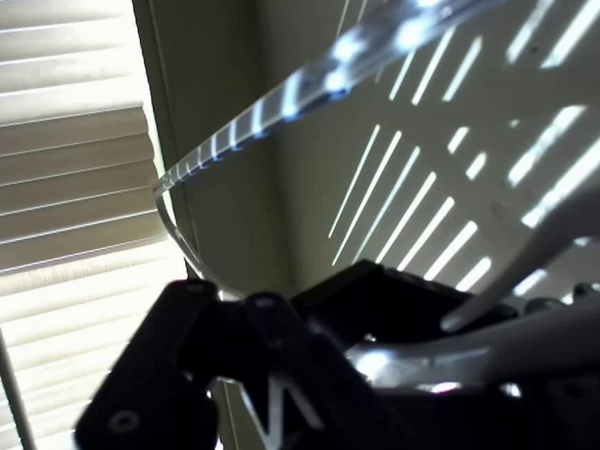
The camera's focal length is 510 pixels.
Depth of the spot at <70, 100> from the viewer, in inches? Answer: 15.3 in
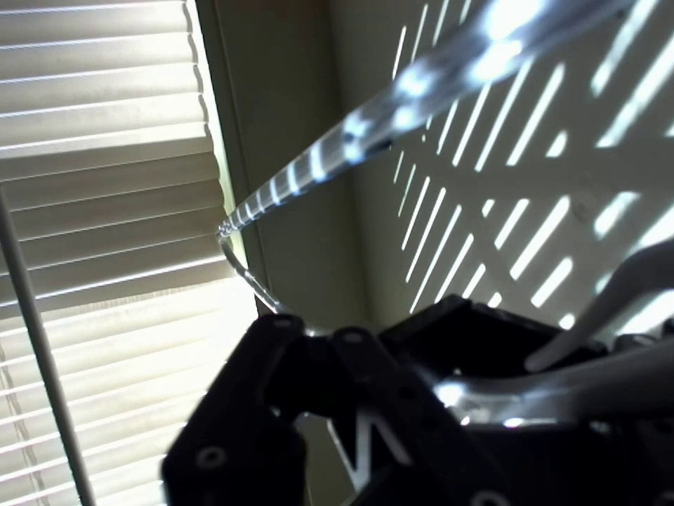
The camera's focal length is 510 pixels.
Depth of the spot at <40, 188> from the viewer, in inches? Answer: 14.7 in
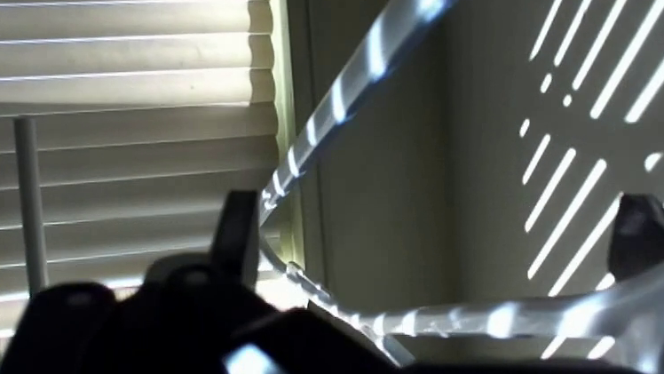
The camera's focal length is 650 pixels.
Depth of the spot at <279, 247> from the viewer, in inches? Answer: 16.2 in
